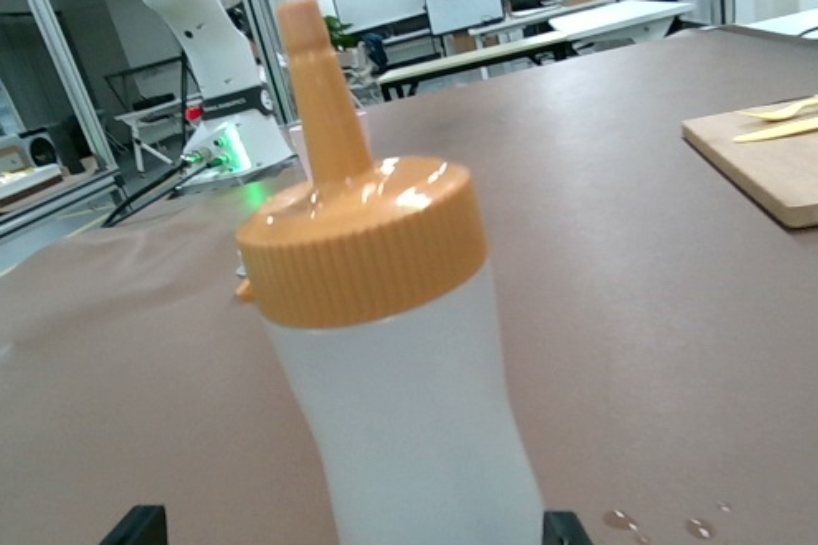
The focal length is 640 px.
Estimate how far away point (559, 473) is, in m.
0.277
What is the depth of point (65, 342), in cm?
57.9
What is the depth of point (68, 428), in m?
0.424
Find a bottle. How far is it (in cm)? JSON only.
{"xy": [367, 263], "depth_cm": 11.7}
